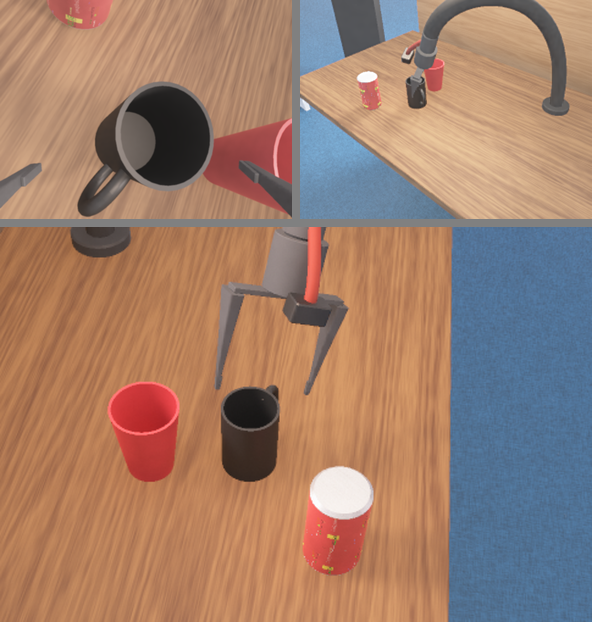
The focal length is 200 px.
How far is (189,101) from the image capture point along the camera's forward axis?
14.2 cm

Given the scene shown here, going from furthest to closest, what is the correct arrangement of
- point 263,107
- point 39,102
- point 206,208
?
point 263,107
point 206,208
point 39,102

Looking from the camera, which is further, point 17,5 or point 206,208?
point 206,208

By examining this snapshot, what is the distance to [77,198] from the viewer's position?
0.19m

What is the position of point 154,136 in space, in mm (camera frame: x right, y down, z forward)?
(9, 29, 222)

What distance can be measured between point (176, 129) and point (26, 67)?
6.07 inches

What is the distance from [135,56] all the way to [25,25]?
115 millimetres

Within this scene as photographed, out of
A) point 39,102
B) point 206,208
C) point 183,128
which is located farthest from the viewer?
point 206,208

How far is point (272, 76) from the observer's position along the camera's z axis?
317 millimetres

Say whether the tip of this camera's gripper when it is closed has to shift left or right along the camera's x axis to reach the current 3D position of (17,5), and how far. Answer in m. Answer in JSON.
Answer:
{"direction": "left", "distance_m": 0.126}

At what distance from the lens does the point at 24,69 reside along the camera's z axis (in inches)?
7.57

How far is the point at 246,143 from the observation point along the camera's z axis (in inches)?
6.91

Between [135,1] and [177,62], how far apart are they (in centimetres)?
9.3

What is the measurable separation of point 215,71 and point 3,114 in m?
0.25

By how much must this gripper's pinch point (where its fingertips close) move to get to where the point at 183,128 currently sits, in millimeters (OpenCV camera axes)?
(34, -15, 54)

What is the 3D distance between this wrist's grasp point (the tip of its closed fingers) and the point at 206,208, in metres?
0.16

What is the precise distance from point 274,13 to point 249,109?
196 millimetres

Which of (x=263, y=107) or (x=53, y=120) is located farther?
(x=263, y=107)

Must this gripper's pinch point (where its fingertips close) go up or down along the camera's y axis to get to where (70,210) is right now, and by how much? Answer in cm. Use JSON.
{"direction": "down", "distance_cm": 6.1}

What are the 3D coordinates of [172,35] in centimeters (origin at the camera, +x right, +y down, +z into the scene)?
(3.5, -9.7, 26.3)

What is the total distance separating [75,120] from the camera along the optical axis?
20.0 cm

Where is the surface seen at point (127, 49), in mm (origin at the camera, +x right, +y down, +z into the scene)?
(-22, -70, 235)

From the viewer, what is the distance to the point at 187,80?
10.13 inches

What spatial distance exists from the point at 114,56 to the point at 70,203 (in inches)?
6.15

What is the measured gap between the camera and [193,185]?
0.759ft

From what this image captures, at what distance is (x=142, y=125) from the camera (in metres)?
0.22

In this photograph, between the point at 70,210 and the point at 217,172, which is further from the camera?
the point at 217,172
